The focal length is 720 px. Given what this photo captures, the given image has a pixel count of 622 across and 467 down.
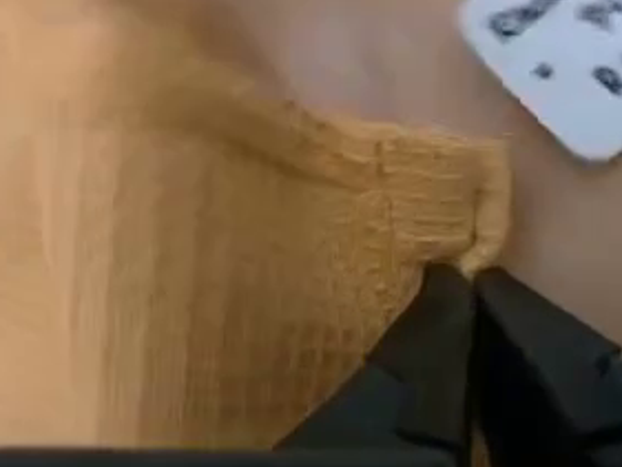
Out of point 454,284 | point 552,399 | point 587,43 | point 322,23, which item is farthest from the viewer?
point 322,23

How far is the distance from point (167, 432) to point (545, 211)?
0.068 meters

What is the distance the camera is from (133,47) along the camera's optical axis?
122 millimetres

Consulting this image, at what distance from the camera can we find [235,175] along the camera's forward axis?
119mm

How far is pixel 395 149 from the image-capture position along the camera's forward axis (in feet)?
0.395

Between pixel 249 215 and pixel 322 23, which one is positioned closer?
pixel 249 215

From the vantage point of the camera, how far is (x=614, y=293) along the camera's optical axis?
0.357 feet

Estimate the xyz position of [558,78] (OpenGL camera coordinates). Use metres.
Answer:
(0.043, 0.027, -0.119)

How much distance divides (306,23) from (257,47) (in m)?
0.011

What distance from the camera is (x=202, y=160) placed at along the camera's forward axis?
0.118m

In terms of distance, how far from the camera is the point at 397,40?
0.433 ft

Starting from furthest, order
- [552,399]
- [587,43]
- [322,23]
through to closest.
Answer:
[322,23]
[587,43]
[552,399]

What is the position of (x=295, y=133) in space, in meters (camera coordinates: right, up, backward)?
(-0.002, 0.017, -0.122)

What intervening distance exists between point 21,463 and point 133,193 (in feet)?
0.255

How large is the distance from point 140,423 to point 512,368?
55 millimetres

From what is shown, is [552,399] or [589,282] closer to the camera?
[552,399]

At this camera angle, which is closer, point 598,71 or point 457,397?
point 457,397

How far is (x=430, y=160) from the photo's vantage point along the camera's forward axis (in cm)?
11.9

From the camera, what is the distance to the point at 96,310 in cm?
11.3

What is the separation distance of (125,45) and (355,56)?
0.041m

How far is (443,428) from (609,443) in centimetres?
1.4

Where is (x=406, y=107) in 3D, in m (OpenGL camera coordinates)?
(0.017, 0.023, -0.129)

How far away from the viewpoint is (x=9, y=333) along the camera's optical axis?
0.476 ft
